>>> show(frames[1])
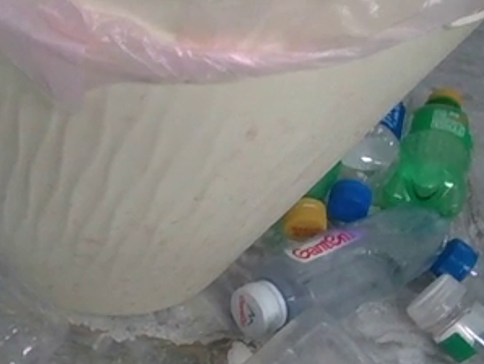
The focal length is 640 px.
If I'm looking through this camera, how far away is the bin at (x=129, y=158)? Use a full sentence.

The bin at (x=129, y=158) appears at a camera distance of 25 cm.

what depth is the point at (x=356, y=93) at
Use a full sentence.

The distance between the lens and the point at (x=356, y=93) is 24 cm.

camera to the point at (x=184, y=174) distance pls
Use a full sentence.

From the viewpoint of this photo, the point at (x=184, y=174) is 26 cm away.

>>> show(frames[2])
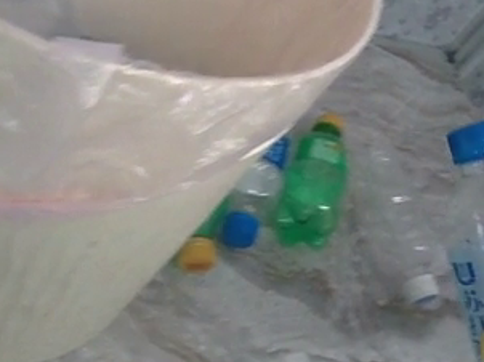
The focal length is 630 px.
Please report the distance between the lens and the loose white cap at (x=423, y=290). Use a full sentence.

The distance between the camera and the loose white cap at (x=423, y=290) comes out to 57 cm.

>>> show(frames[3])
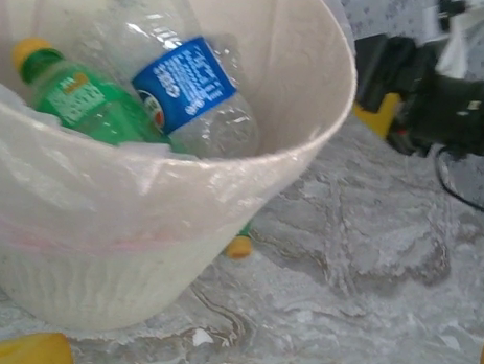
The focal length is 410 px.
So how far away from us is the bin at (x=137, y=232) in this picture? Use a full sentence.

The range from the camera to the bin at (x=137, y=232) is 20 cm.

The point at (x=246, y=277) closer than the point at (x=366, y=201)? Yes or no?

yes

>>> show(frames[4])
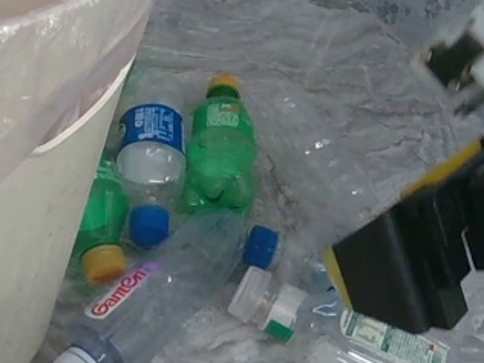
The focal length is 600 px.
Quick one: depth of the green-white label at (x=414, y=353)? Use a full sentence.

The green-white label at (x=414, y=353) is at a depth of 42 cm.

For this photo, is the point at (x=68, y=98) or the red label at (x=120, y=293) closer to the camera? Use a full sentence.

Measured from the camera, the closer of the point at (x=68, y=98) and the red label at (x=120, y=293) is the point at (x=68, y=98).

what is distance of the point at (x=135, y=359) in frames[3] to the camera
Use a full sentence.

The z-distance from the camera to the point at (x=135, y=359) in frames[3] is 40 cm.

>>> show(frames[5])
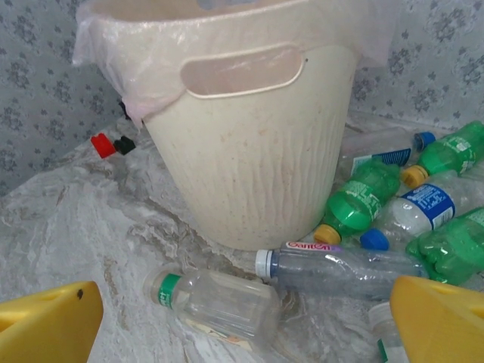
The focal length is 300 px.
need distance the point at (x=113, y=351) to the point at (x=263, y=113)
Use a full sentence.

The 3D distance between the point at (x=113, y=351) and the point at (x=263, y=113) comes to 32 cm.

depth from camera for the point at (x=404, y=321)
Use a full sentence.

The estimated depth of the point at (x=404, y=321) from the camera is 9 cm.

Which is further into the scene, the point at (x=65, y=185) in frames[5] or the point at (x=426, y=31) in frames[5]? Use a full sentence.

Comparing how far the point at (x=65, y=185) in frames[5] and the point at (x=426, y=31) in frames[5] are from the camera, the farther is the point at (x=65, y=185) in frames[5].

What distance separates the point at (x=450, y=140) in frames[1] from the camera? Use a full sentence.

The camera sees the point at (x=450, y=140) in frames[1] at a depth of 53 cm.

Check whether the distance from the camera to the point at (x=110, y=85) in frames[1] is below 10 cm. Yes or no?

no

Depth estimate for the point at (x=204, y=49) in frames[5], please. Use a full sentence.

The scene depth at the point at (x=204, y=49) in frames[5] is 20 cm.

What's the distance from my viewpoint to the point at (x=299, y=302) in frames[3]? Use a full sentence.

From the lens, the point at (x=299, y=302) in frames[3] is about 50 cm away.

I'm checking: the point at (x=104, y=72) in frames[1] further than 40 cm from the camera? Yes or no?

no

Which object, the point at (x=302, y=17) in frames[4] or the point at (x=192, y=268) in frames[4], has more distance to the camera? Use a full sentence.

Of the pair the point at (x=302, y=17) in frames[4] and the point at (x=192, y=268) in frames[4], the one farther out is the point at (x=302, y=17) in frames[4].

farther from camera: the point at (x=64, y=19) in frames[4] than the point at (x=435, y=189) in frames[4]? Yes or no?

no

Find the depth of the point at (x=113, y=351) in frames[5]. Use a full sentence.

The point at (x=113, y=351) in frames[5] sits 33 cm from the camera.

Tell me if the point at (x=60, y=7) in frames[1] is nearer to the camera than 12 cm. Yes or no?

no

